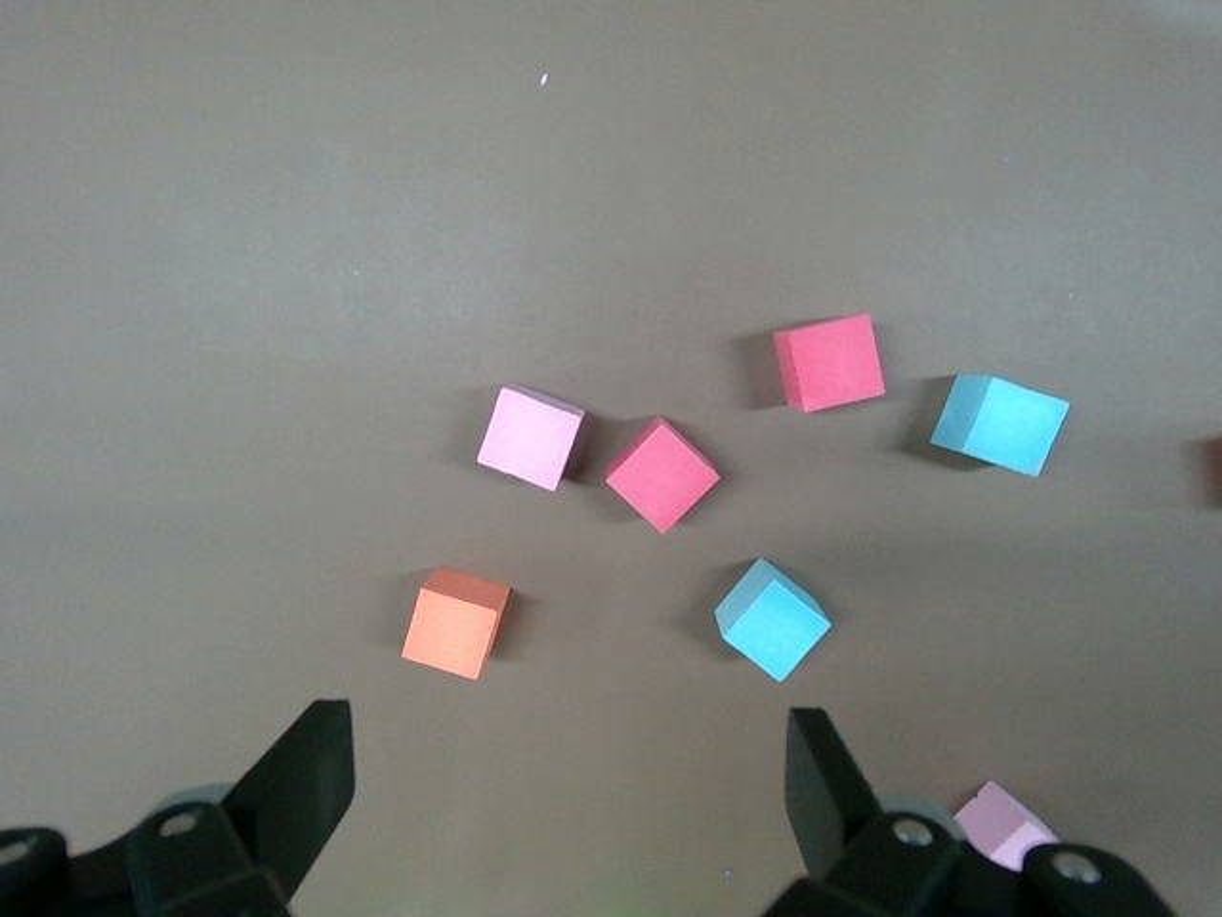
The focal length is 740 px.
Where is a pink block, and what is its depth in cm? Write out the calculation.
Location: (659, 472)
Edge pixels: (630, 445), (692, 505)
Size in the image = √((692 - 630)² + (505 - 445)²) = 86 px
Actual size ≈ 6.3 cm
Distance = focal length · actual size / size in the image = 740 · 6.3 / 86 = 54.2 cm
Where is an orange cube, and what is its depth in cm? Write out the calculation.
Location: (461, 606)
Edge pixels: (441, 669), (469, 576)
Size in the image = √((469 - 441)² + (669 - 576)²) = 97 px
Actual size ≈ 7.6 cm
Distance = focal length · actual size / size in the image = 740 · 7.6 / 97 = 58.0 cm
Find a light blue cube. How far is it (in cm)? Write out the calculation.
Location: (770, 619)
Edge pixels: (732, 588), (808, 652)
Size in the image = √((808 - 732)² + (652 - 588)²) = 99 px
Actual size ≈ 7.8 cm
Distance = focal length · actual size / size in the image = 740 · 7.8 / 99 = 58.3 cm
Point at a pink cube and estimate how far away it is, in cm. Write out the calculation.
Location: (531, 428)
Edge pixels: (516, 476), (544, 396)
Size in the image = √((544 - 516)² + (476 - 396)²) = 85 px
Actual size ≈ 6.2 cm
Distance = focal length · actual size / size in the image = 740 · 6.2 / 85 = 54.0 cm
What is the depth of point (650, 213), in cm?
57.2
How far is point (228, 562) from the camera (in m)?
0.623
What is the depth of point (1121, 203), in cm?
56.6
